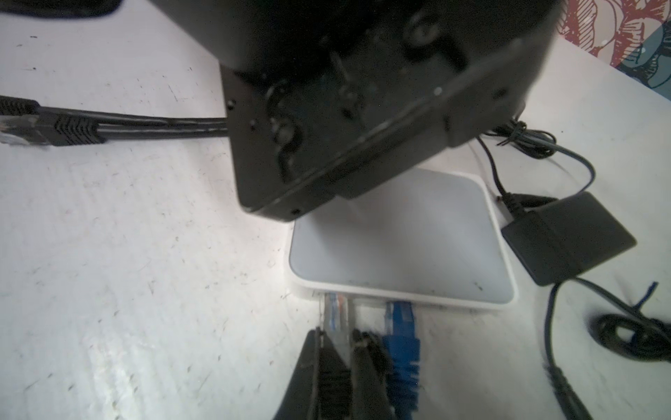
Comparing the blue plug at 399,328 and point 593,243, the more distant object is point 593,243.
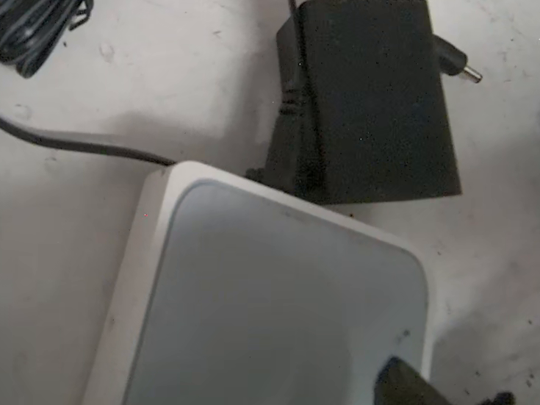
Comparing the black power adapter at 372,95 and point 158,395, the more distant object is the black power adapter at 372,95.
